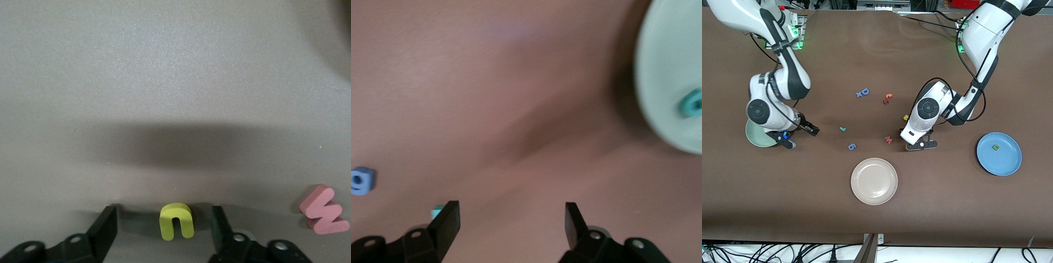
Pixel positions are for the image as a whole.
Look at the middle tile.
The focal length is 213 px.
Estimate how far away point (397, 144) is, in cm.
22.4
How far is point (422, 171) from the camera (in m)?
0.237
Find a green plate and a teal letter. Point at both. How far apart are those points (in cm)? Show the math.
Green plate: pixel (666, 71), depth ≈ 19.8 cm
Teal letter: pixel (692, 103), depth ≈ 20.7 cm
Difference across the image ≈ 4.3 cm
Depth difference = 20.7 - 19.8 = 0.9 cm
Distance = √(difference across the image² + depth difference²) = √(4.3² + 0.9²) = 4.4 cm
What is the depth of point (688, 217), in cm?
27.2
